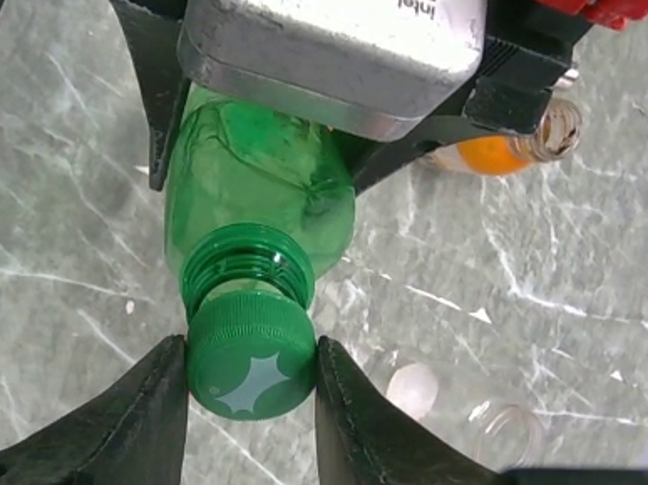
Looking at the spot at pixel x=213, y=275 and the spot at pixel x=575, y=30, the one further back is the spot at pixel x=213, y=275.
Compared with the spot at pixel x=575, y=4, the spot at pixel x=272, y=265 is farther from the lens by 0.062 metres.
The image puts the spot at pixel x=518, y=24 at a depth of 0.102 metres.
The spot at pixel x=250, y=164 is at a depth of 0.177 metres.
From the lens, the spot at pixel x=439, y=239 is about 0.527 metres away.
